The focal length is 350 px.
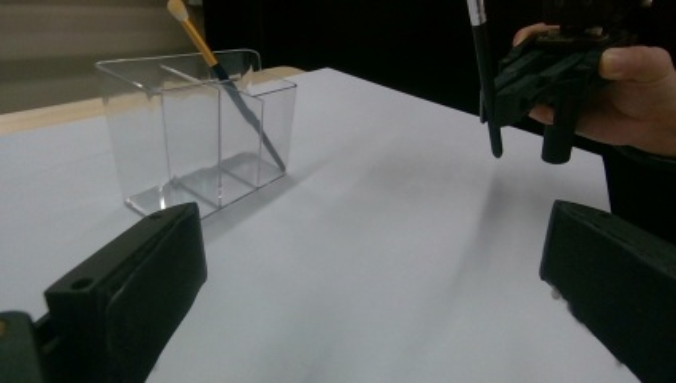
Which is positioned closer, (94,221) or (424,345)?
(424,345)

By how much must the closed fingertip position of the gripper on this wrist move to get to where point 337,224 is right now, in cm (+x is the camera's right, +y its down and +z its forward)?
(-1.1, 1.9, 16.5)

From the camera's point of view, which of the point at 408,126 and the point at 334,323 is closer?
the point at 334,323

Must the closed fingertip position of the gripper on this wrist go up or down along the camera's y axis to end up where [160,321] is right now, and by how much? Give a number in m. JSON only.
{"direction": "down", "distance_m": 0.018}

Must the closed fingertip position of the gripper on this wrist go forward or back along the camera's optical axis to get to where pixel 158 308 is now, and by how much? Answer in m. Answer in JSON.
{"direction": "back", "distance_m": 0.047}

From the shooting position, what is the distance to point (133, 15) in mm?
1412

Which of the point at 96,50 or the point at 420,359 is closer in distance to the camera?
the point at 420,359

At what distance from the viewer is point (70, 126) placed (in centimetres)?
33.2

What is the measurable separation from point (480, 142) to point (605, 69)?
0.26 meters

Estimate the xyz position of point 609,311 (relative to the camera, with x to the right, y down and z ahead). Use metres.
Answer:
(0.054, 0.024, 0.068)

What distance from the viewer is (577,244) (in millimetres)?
76

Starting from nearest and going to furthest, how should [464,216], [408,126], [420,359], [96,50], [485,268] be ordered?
[420,359] < [485,268] < [464,216] < [408,126] < [96,50]

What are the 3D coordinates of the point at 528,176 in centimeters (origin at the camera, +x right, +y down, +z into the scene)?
(23.2, -1.9, 42.2)

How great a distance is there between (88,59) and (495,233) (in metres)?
1.61

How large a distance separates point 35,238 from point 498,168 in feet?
1.46

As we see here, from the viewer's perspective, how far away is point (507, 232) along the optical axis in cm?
31.3

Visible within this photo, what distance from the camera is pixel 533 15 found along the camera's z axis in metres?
0.95

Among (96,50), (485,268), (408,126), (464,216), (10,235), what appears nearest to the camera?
(10,235)

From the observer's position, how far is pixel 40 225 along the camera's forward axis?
0.22 metres

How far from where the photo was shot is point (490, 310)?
23.0 centimetres

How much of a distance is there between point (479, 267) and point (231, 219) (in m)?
0.19

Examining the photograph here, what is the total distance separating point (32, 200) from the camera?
0.24m

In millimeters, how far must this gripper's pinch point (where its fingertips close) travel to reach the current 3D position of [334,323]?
112

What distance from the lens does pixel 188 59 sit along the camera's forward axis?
25.3 cm

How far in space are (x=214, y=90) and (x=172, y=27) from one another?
1694 mm

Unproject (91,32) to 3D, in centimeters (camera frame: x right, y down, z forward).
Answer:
(-94.2, -60.6, 130.8)

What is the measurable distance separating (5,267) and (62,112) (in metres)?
0.28
